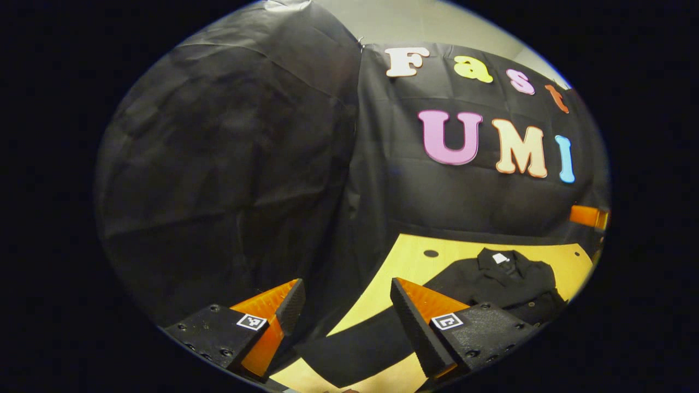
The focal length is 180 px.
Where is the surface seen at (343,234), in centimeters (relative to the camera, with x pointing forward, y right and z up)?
(83.3, -2.5, -20.1)

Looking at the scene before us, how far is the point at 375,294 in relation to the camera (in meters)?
0.34

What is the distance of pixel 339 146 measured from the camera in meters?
0.67

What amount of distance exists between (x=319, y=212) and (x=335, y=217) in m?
0.19

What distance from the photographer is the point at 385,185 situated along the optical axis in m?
0.86

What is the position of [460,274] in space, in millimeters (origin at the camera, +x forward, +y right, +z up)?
(353, 299, -232)

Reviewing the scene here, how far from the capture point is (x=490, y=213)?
0.61 metres

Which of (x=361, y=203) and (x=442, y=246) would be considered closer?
(x=442, y=246)

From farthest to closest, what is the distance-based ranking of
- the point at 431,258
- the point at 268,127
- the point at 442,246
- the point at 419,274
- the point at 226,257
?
the point at 442,246 > the point at 431,258 > the point at 419,274 > the point at 268,127 > the point at 226,257

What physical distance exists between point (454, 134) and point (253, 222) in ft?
2.78

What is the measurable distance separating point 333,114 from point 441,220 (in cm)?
71.7

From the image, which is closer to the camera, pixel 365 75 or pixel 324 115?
pixel 324 115

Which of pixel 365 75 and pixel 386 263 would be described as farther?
pixel 365 75

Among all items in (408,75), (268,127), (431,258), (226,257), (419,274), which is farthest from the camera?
(408,75)

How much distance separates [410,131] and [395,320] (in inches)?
32.85

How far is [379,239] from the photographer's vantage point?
930 mm

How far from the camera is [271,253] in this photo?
14.09 inches

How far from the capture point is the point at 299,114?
40.7 cm

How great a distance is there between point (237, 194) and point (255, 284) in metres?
0.23

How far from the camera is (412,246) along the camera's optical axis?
0.56 meters

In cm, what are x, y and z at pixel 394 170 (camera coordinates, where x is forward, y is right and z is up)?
(82.2, 22.3, 15.6)

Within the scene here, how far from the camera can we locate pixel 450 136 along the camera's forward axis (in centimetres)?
64.8

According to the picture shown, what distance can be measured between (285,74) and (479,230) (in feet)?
3.38
